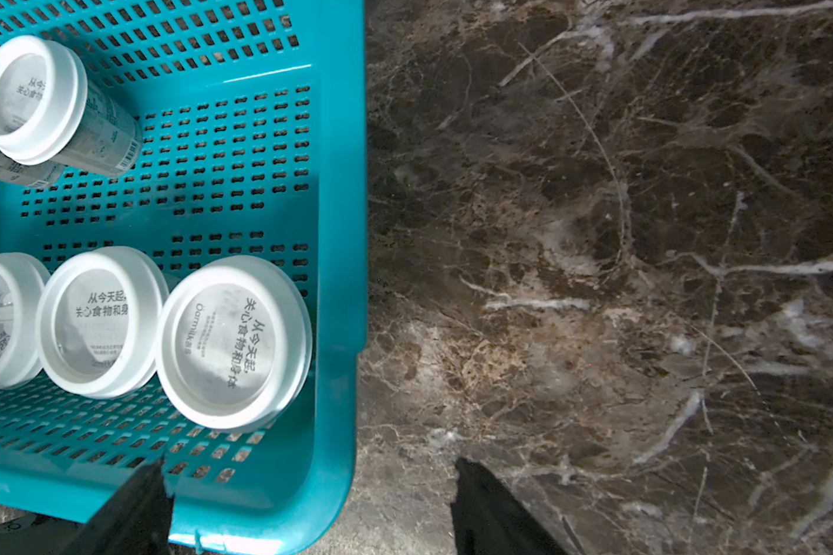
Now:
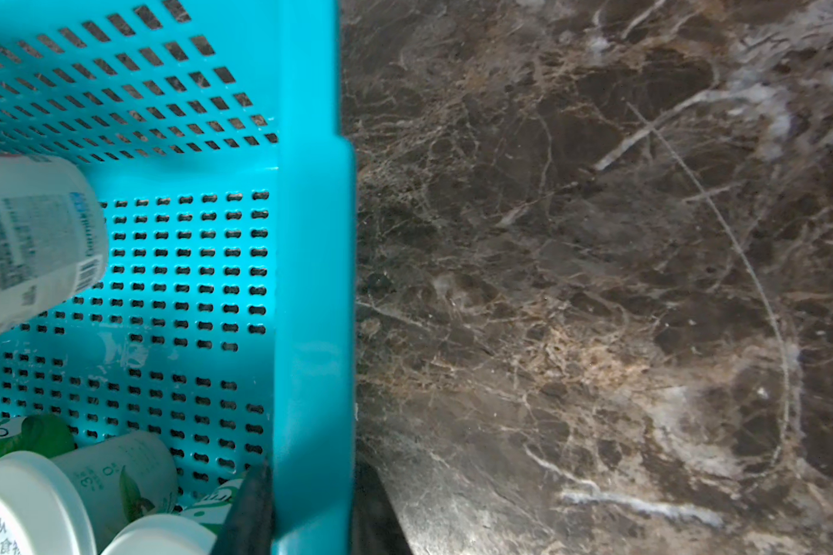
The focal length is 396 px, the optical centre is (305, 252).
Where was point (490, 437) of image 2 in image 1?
[436, 274]
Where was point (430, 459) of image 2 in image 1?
[394, 297]
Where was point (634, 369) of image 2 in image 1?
[529, 213]
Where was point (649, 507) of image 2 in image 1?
[544, 304]
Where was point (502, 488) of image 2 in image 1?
[445, 309]
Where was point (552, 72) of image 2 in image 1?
[470, 26]
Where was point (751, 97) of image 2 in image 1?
[591, 34]
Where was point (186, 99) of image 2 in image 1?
[224, 28]
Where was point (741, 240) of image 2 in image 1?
[590, 121]
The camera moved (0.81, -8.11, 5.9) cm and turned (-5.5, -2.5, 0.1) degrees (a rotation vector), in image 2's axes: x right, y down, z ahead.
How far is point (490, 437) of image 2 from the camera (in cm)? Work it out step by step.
Match in image 1: (436, 274)
Lens distortion: small, but non-square pixels can throw off triangulation
Depth: about 16.3 cm
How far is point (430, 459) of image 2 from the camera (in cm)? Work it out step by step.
Match in image 1: (394, 297)
Lens distortion: small, but non-square pixels can throw off triangulation
Depth: about 17.0 cm
